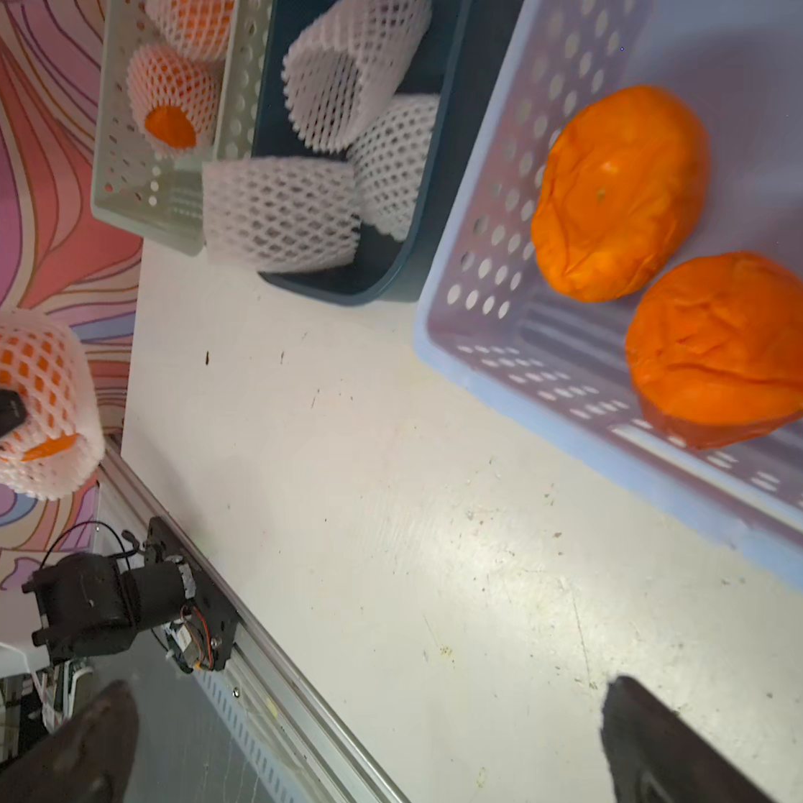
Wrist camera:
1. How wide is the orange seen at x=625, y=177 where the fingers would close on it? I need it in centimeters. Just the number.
6.4
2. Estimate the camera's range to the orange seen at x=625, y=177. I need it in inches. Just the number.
7.5
